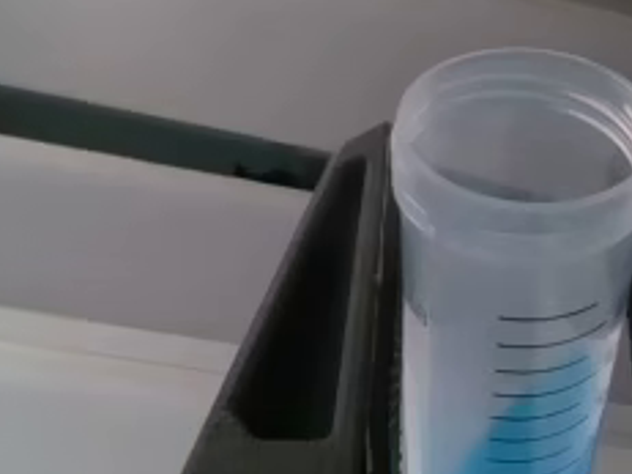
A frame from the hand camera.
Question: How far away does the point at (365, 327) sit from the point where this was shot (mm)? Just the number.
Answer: 91

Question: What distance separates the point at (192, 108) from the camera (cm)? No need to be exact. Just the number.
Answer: 148

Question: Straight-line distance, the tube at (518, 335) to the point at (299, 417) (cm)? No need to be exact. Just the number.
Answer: 3

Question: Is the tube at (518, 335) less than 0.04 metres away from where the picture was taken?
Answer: no

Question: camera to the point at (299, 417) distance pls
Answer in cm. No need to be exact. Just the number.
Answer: 9

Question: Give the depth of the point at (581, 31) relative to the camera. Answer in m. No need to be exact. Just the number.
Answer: 1.62

